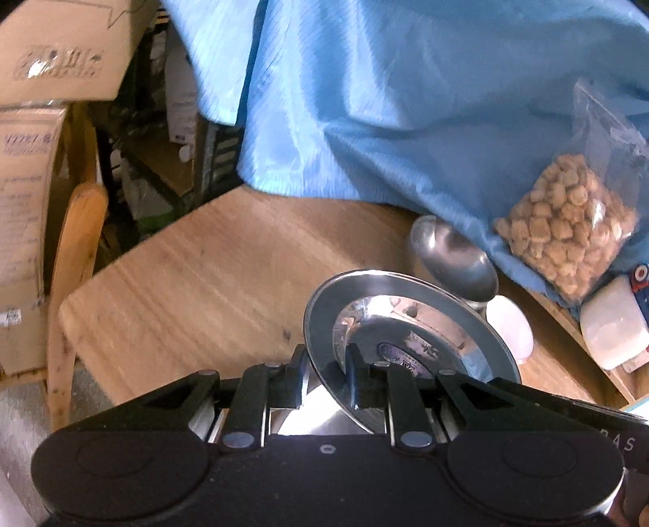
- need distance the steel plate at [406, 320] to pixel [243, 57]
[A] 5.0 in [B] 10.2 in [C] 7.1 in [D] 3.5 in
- [B]
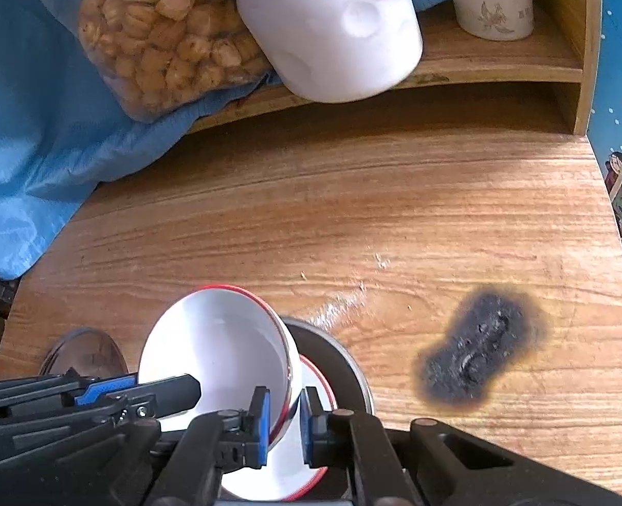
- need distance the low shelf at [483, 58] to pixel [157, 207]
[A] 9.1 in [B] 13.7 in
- [B]
